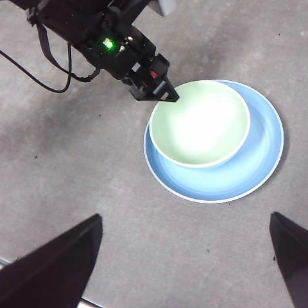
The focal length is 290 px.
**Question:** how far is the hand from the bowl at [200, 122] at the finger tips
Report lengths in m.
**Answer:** 0.326 m.

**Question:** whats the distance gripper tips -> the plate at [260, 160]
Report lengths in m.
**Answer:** 0.307 m.

